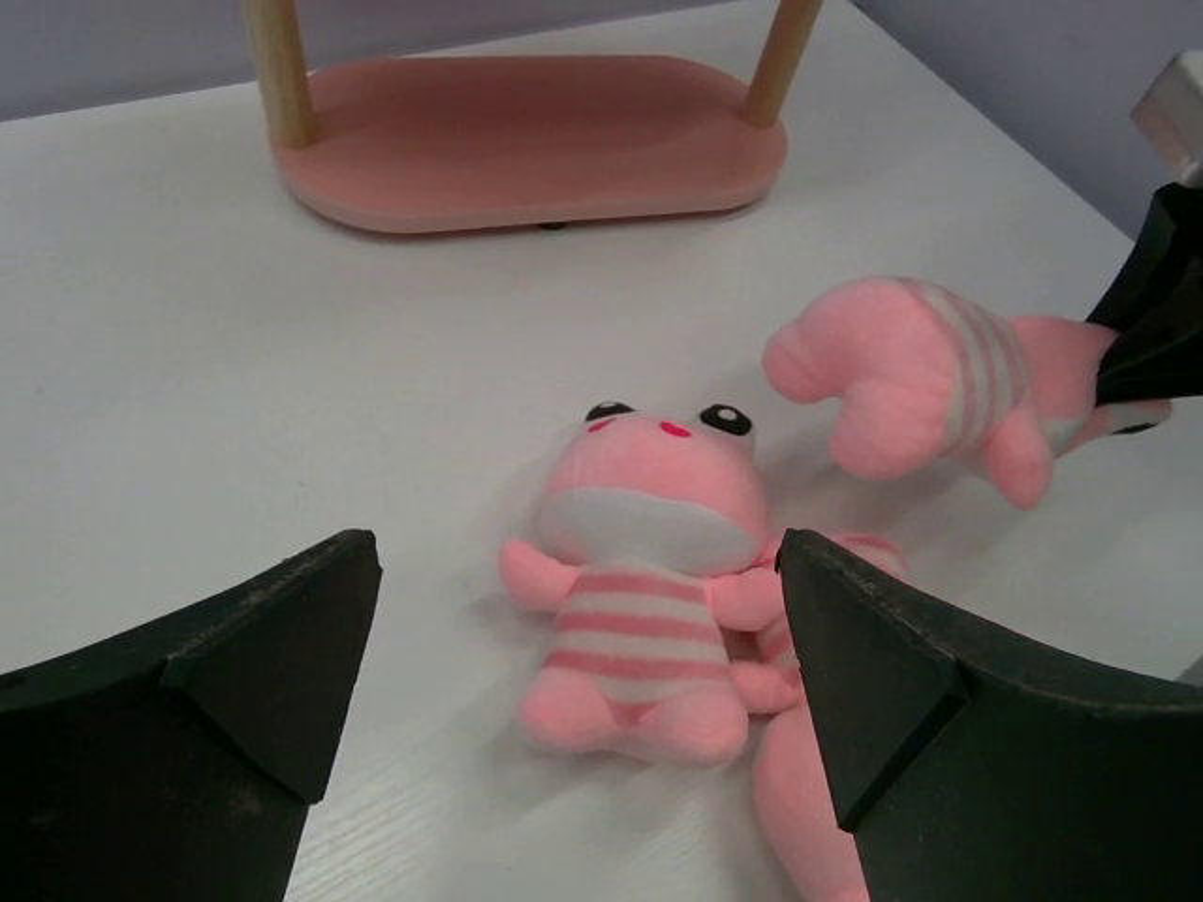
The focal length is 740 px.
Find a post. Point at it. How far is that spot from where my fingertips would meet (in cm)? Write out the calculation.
Where the fingertips would meet: pixel (577, 541), depth ≈ 14.9 cm
Post: pixel (277, 47), depth ≈ 43.6 cm
Ahead = object depth − fingertip depth = 43.6 − 14.9 = 28.7 cm
Right of the fingertips ≈ -19.2 cm
Down from the fingertips ≈ -26.4 cm
Straight-line distance = √(ahead² + right² + down²) = √(28.7² + (-19.2)² + (-26.4)²) = 43.5 cm
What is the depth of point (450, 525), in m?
0.40
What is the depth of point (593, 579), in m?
0.34
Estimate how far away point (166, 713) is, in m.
0.08
